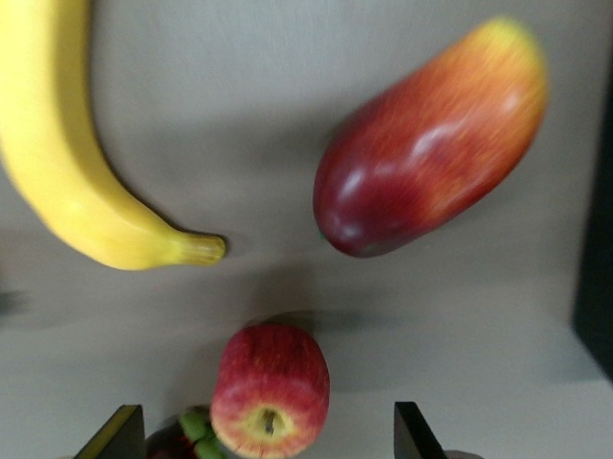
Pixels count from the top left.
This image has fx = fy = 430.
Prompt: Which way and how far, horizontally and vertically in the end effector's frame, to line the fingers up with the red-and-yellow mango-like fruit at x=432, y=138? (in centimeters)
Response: Shift 6.2cm right and 10.6cm up.

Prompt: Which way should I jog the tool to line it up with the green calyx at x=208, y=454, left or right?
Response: Left.

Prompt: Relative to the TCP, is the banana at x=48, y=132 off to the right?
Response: nope

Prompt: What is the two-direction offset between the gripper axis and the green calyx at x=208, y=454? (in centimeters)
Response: Move 4.9cm left and 8.1cm down.

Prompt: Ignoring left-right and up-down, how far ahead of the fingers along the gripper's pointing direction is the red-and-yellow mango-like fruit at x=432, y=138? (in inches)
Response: Close to 0.4in.

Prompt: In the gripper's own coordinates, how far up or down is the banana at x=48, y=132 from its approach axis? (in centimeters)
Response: Move 11.4cm up.

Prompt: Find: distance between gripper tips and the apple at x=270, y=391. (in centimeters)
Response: The gap is 5.3cm.

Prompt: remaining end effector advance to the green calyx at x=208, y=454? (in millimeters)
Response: About 108mm, forward only.

